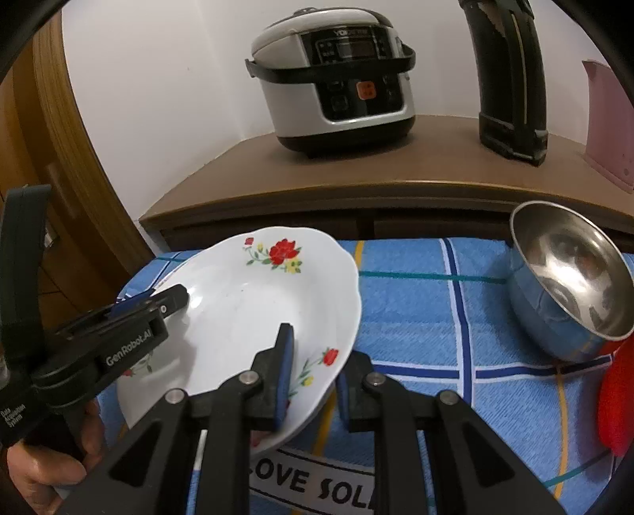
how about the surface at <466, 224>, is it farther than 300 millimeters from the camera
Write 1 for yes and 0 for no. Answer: 0
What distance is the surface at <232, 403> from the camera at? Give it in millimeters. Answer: Depth: 64 millimeters.
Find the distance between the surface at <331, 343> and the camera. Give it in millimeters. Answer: Roughly 103 millimeters from the viewpoint.
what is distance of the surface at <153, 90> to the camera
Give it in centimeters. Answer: It's roughly 30.2 centimeters from the lens.
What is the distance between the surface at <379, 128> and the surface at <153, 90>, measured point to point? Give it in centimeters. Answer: 44.2 centimeters
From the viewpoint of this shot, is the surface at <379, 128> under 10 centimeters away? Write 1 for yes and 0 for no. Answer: 0
